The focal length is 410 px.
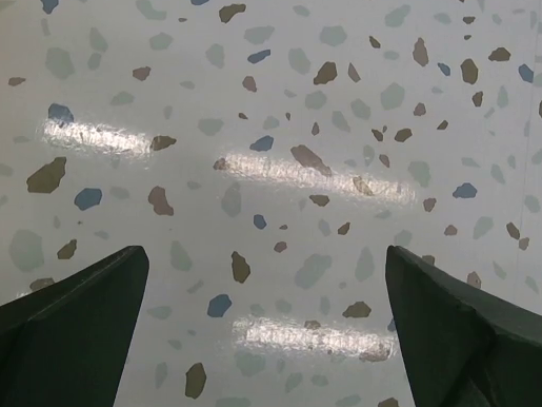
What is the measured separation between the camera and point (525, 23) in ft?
0.989

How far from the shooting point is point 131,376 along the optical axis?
0.793 feet

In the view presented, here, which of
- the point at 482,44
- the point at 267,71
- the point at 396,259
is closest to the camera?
the point at 396,259

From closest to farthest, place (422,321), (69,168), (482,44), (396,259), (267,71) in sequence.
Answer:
1. (422,321)
2. (396,259)
3. (69,168)
4. (267,71)
5. (482,44)

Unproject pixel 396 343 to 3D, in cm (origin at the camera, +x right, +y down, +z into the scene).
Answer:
(8.3, 9.2, 27.1)

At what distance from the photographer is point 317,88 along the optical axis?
270mm

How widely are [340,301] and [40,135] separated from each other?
20.7 centimetres

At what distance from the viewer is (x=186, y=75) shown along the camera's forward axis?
0.256 m

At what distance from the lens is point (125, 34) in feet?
0.821

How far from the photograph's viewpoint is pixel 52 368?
0.299 feet

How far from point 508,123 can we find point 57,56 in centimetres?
30.9

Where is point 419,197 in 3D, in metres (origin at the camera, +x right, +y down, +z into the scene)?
(0.102, -0.004, 0.279)

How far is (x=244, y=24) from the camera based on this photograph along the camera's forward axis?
0.864 ft

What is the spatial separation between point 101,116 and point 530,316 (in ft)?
0.777

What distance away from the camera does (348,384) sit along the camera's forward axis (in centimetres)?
26.4

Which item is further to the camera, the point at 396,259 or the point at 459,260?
the point at 459,260

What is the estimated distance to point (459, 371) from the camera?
8.8 cm

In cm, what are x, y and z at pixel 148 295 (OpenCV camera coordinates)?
(-7.2, 5.4, 24.6)

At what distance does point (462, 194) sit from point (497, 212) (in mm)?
31

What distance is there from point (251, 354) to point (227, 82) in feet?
0.557

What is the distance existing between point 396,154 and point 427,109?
0.042 m

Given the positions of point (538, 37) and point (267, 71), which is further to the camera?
point (538, 37)

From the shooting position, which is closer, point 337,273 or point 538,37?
point 337,273
